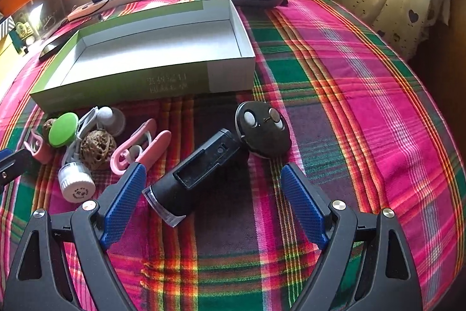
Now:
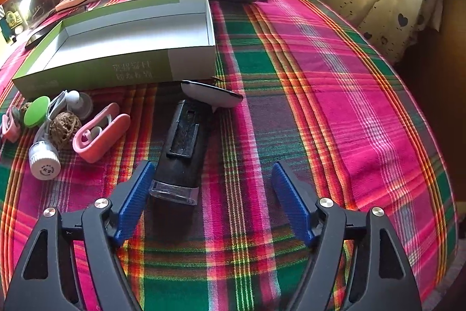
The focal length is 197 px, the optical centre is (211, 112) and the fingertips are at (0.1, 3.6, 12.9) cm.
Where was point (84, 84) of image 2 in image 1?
[113, 97]
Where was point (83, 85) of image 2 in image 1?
[112, 99]
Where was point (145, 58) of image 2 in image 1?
[181, 70]
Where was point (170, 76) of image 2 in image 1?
[207, 88]
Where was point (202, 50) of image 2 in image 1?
[241, 62]
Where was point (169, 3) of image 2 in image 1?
[192, 11]
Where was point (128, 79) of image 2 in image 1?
[162, 91]
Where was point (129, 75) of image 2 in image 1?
[164, 88]
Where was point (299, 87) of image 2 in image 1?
[332, 95]
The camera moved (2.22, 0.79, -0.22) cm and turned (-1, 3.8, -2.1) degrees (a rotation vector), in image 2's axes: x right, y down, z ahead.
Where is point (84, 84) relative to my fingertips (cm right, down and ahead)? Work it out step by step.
Same point in image 1: (113, 97)
Lens distortion: too large to triangulate
Depth by eye ≈ 16.0 cm
Right of the camera ≈ -12.3 cm
Down from the camera ≈ -2.7 cm
From the fingertips = (right, down, depth) - fingertips = (-12.3, -2.7, 16.0) - (0.1, 3.6, 12.9) = (-12.4, -6.3, 3.1) cm
Would the fingertips close on that exact spot? no
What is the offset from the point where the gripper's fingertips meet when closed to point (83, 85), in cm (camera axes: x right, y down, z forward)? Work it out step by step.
Same point in image 1: (112, 99)
Lens distortion: too large to triangulate
Depth by eye ≈ 16.1 cm
Right of the camera ≈ -12.5 cm
Down from the camera ≈ -2.6 cm
From the fingertips = (right, down, depth) - fingertips = (-12.5, -2.6, 16.1) - (0.1, 3.6, 12.9) = (-12.6, -6.2, 3.2) cm
Would the fingertips close on that exact spot? no
